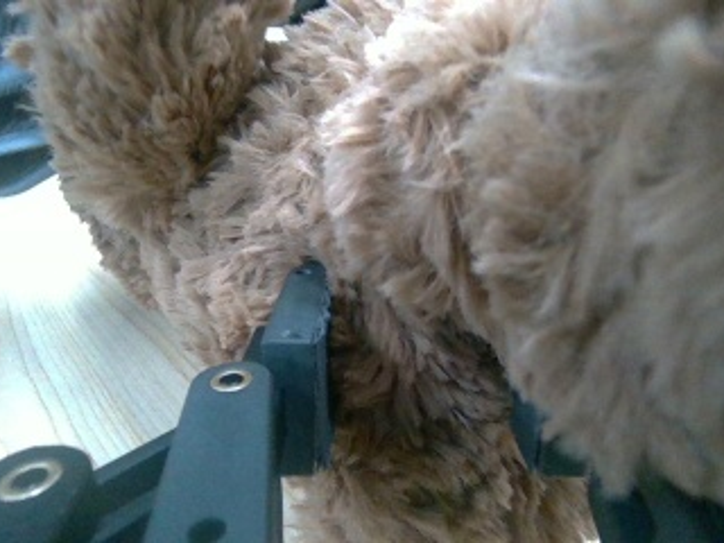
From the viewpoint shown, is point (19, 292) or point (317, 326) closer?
point (317, 326)

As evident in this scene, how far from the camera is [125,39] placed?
0.375 ft

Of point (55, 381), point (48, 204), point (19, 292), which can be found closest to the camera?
point (55, 381)

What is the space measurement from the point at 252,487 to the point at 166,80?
96 millimetres

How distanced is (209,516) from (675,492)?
0.050 meters

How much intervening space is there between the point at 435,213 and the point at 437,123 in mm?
14

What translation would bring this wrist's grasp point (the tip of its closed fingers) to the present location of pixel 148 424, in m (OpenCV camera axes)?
(-0.095, 0.052, 0.082)

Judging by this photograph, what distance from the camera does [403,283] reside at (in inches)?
2.93

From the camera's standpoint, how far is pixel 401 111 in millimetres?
77

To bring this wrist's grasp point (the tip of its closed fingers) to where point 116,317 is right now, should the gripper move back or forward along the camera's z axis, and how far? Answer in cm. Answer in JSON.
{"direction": "forward", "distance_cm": 13.8}

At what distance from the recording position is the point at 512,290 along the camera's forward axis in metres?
0.063

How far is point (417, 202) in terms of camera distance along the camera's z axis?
0.239 feet

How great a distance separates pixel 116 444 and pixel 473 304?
17.3cm

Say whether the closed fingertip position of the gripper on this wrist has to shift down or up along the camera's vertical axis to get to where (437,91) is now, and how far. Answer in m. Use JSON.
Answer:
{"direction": "up", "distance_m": 0.036}

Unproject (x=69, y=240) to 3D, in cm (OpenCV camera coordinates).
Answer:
(-19.0, -2.0, 32.0)

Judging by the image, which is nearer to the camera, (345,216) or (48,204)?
(345,216)

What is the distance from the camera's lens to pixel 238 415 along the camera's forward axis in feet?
0.210

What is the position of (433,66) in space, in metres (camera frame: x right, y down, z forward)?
(0.011, -0.032, 0.076)

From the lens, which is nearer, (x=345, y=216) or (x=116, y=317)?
(x=345, y=216)

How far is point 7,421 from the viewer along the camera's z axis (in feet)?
0.665

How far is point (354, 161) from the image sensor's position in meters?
0.078

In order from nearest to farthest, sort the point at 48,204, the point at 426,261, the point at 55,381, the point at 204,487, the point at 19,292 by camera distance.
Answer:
the point at 204,487 → the point at 426,261 → the point at 55,381 → the point at 19,292 → the point at 48,204

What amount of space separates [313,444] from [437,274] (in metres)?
0.033

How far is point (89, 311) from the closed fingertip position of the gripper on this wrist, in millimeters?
211

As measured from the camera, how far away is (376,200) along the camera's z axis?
76mm

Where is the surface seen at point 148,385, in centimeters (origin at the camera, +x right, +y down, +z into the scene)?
(-9.1, 4.9, 21.1)

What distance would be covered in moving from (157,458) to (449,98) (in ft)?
0.217
